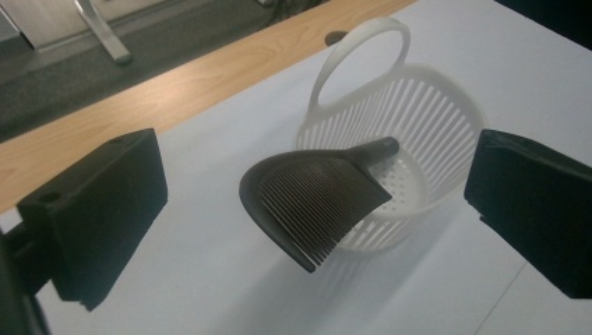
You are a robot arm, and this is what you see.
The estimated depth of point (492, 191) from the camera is 7.9 cm.
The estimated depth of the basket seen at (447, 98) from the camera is 22.9 cm.
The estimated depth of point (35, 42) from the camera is 132.9 cm.
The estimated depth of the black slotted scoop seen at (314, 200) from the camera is 13.6 cm.
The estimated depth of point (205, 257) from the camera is 23.5 cm.
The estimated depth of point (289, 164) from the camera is 14.9 cm.
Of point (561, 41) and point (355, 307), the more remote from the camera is point (561, 41).
